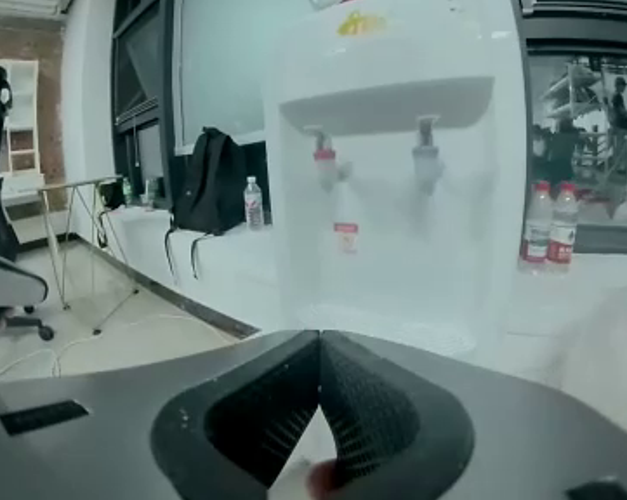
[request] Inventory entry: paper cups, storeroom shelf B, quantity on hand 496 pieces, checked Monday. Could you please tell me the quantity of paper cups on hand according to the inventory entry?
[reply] The entry lists 496 pieces of paper cups on hand.
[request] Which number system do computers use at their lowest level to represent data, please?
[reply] Binary (base two)
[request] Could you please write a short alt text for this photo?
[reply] A wide-angle view from above a dark gripper shows a white water dispenser in a room, with a bag and bottles on the ledges beside it.
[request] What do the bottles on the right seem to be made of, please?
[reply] Clear plastic
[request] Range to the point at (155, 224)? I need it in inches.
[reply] 50.8 inches.
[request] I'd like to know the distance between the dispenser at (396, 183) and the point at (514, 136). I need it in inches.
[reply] 5.3 inches.
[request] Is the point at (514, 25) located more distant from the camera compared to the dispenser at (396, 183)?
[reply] No.
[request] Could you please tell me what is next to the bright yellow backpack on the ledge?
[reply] The backpack on the ledge is black rather than yellow, and a clear bottle stands next to it.
